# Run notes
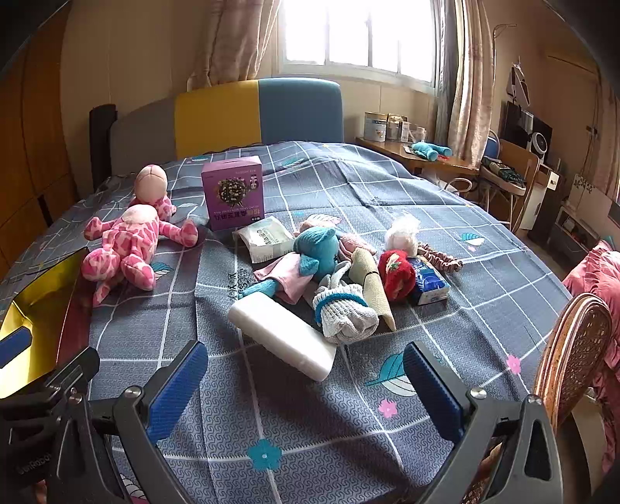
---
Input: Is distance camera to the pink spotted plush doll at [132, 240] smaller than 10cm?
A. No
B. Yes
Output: A
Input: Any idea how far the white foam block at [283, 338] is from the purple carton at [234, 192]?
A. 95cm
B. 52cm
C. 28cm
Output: C
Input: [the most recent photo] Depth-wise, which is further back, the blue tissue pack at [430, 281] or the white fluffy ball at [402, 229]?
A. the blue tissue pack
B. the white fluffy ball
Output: B
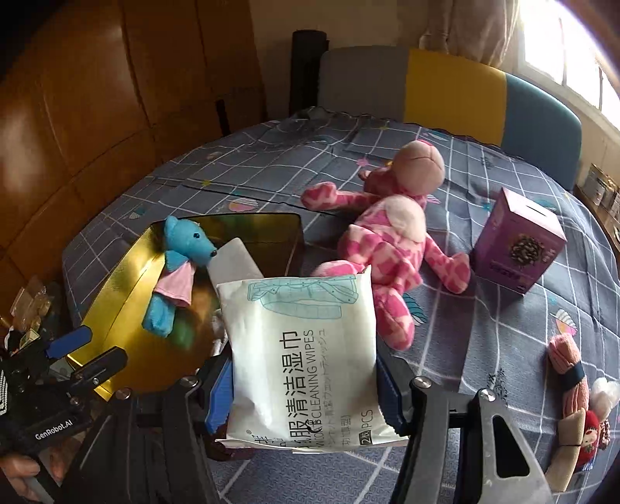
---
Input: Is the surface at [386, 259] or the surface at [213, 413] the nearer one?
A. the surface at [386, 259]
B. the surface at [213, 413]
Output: B
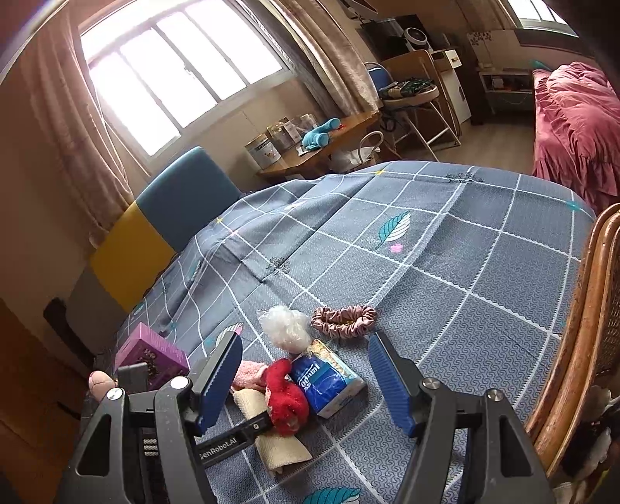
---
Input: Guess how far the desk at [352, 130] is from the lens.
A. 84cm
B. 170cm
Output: A
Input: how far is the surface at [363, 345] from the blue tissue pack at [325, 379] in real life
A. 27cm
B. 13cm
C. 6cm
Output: C
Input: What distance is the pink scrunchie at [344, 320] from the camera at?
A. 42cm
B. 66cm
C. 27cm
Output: C
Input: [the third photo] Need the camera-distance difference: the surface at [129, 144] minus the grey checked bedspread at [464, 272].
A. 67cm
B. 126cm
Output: A
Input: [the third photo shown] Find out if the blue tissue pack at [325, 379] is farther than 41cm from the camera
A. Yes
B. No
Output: B
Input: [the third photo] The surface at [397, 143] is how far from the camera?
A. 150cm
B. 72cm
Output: A
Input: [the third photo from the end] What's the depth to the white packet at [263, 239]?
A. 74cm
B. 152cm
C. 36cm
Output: C
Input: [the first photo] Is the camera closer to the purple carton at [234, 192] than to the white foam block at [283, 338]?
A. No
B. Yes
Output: A
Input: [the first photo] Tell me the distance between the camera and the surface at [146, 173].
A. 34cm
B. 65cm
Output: A
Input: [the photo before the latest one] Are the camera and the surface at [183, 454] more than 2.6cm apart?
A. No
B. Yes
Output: B
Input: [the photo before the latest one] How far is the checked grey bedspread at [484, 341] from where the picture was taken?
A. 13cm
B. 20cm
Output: B
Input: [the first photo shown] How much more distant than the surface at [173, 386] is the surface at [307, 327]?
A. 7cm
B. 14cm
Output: B
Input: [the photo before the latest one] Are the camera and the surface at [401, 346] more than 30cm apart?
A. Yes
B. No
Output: B
